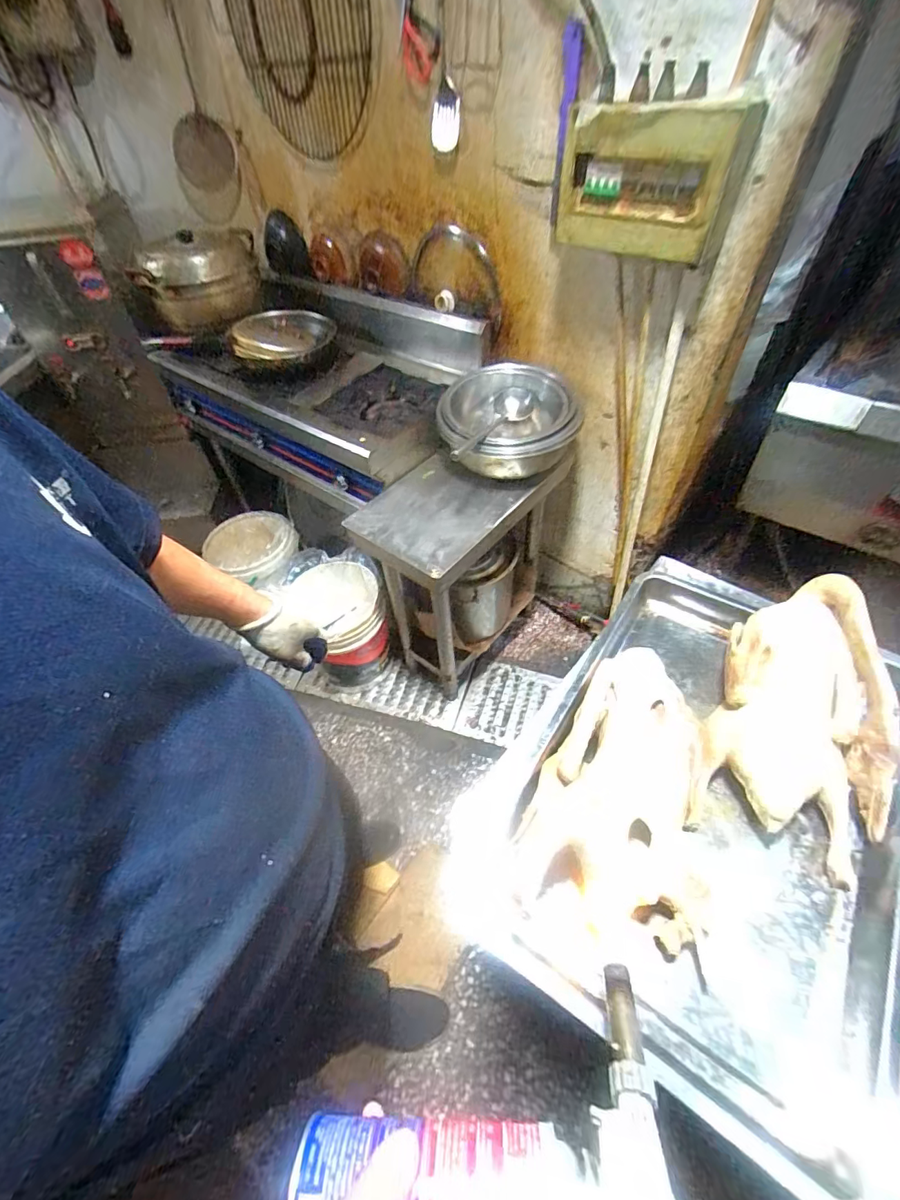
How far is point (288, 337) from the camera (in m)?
1.429
